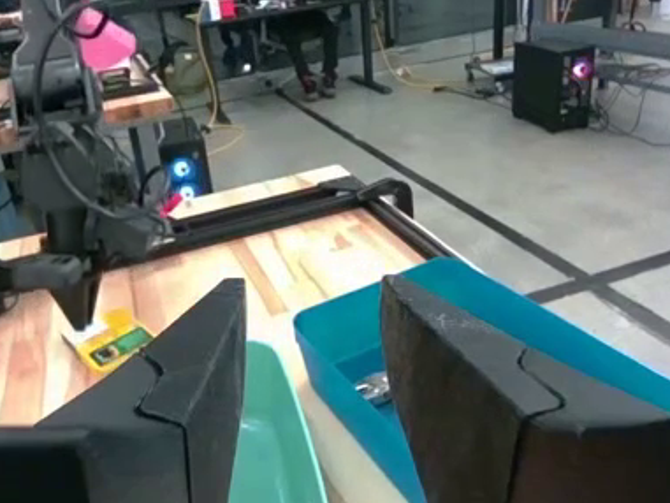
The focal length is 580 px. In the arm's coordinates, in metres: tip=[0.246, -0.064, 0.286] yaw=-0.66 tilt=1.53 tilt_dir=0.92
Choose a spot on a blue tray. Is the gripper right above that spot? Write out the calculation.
Blue tray: at (336, 326)
Going straight down, the gripper lands: below the picture
Offset right in the picture ≈ 0.014 m
Offset up in the picture ≈ 0.359 m
Picture right, in the arm's axes = (cos(yaw), sin(yaw)) = (cos(-0.66), sin(-0.66)) = (0.790, -0.613)
Picture up, in the arm's axes = (-sin(yaw), cos(yaw)) = (0.613, 0.790)
Move = offset right × picture right + offset up × picture up = 0.014 × (0.790, -0.613) + 0.359 × (0.613, 0.790) = (0.231, 0.275) m
Goal = tip + move = (0.246, -0.064) + (0.231, 0.275) = (0.477, 0.211) m
Length of the move = √(0.231² + 0.275²) = 0.359 m
Lined up (within 0.02 m)? 0.359 ≥ 0.02, so no
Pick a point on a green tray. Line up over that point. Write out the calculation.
Green tray: at (278, 496)
Going straight down, the gripper lands: below the picture
Offset right in the picture ≈ -0.049 m
Offset up in the picture ≈ 0.213 m
Picture right, in the arm's axes = (cos(yaw), sin(yaw)) = (cos(-0.66), sin(-0.66)) = (0.790, -0.613)
Picture up, in the arm's axes = (-sin(yaw), cos(yaw)) = (0.613, 0.790)
Move = offset right × picture right + offset up × picture up = -0.049 × (0.790, -0.613) + 0.213 × (0.613, 0.790) = (0.092, 0.198) m
Goal = tip + move = (0.246, -0.064) + (0.092, 0.198) = (0.338, 0.134) m
Length of the move = √(0.092² + 0.198²) = 0.218 m
Lined up before the move (within 0.02 m)? 0.218 ≥ 0.02, so no
